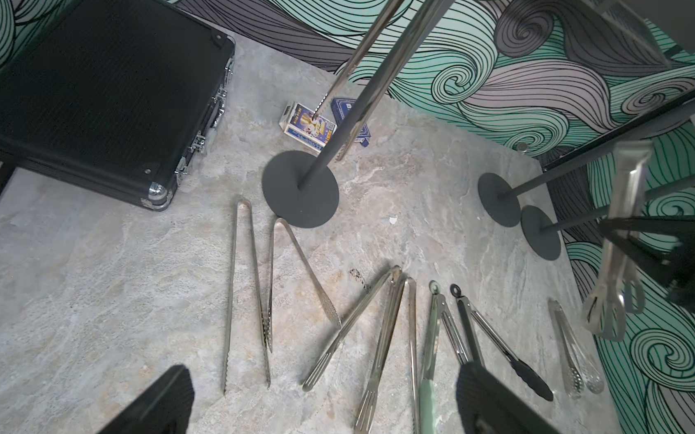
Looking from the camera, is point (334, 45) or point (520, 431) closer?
point (520, 431)

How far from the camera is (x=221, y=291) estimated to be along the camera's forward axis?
14.94 inches

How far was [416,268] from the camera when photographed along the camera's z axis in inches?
21.45

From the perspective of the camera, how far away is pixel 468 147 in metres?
0.766

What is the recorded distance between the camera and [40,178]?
0.325 metres

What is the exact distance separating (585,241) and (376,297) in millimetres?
704

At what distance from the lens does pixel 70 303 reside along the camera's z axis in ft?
0.990

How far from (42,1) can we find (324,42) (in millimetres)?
453

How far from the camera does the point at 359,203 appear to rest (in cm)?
53.8

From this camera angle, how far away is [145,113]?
34.7 cm

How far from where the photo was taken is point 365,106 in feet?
1.017

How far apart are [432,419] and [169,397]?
0.478 m

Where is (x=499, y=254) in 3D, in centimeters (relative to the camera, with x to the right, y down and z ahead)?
(34.5, 8.1, 66.7)

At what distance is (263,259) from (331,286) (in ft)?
0.385

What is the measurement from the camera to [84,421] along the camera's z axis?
0.277m

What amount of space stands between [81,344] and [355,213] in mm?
422

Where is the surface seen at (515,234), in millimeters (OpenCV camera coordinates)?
(411, 40, 721)

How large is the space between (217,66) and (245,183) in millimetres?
179

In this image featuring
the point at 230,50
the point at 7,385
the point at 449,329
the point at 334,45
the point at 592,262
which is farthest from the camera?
the point at 592,262

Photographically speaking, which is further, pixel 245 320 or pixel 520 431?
pixel 245 320

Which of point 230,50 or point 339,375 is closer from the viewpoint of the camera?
point 339,375

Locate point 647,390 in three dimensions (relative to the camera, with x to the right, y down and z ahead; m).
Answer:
(0.661, 0.360, 0.674)

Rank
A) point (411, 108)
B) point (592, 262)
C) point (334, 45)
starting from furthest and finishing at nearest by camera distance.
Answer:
1. point (592, 262)
2. point (411, 108)
3. point (334, 45)
